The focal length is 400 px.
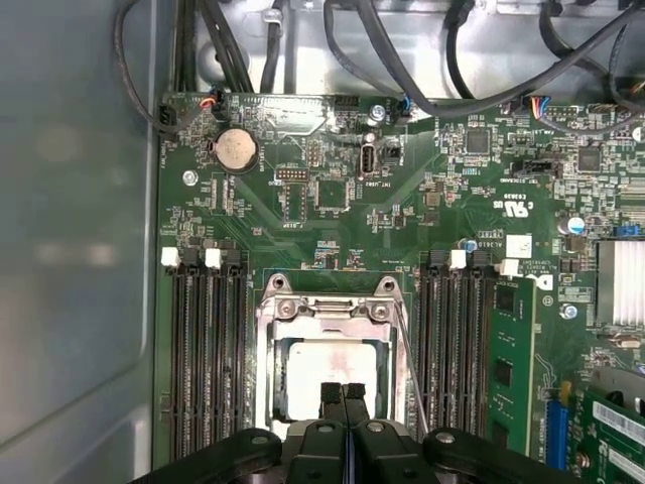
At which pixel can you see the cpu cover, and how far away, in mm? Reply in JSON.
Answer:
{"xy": [267, 340], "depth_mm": 200}

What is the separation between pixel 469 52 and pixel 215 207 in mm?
159

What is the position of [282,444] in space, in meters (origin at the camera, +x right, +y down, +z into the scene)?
(-0.011, 0.056, 0.112)

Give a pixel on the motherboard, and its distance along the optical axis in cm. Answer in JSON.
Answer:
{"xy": [333, 217], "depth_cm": 20.3}

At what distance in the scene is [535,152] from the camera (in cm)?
20.3

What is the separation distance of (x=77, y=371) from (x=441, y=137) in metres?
0.190

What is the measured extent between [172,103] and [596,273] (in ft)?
0.765

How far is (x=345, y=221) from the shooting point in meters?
0.203

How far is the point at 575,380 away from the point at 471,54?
0.180 meters

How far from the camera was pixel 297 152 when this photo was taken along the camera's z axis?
203mm

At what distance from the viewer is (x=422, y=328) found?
20.0cm

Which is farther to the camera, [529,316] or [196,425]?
[196,425]

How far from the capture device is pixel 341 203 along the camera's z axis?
203 millimetres

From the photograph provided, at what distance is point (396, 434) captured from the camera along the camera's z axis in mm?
110

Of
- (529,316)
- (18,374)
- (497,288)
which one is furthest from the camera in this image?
(497,288)

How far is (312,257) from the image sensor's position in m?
0.203

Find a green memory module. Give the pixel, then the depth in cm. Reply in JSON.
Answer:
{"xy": [509, 363], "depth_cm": 18.1}

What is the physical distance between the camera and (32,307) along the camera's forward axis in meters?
0.119

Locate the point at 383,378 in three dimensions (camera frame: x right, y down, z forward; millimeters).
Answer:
(31, 66, 198)

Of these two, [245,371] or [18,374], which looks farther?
[245,371]
